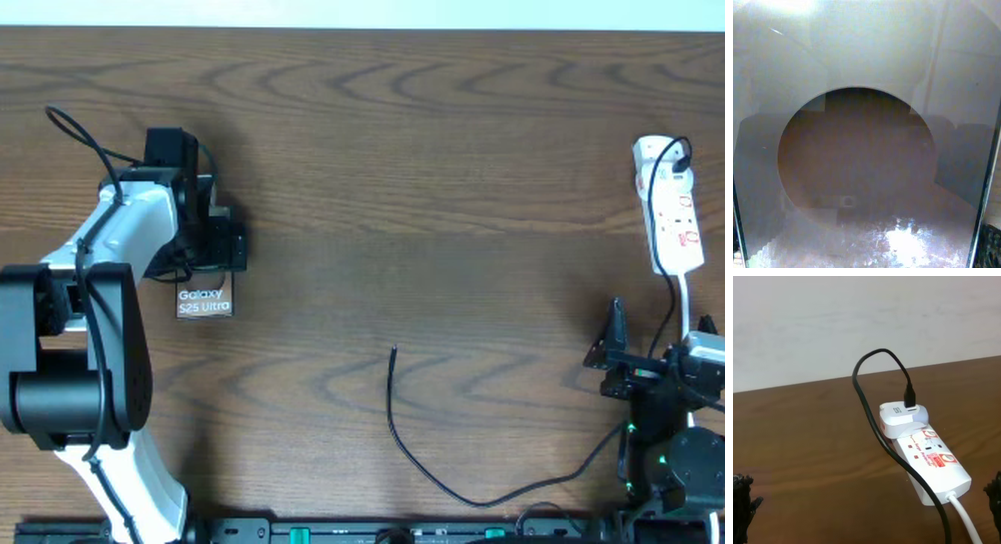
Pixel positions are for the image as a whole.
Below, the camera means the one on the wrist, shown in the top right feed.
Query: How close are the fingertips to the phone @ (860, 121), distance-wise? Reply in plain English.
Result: The gap is 4.7 cm.
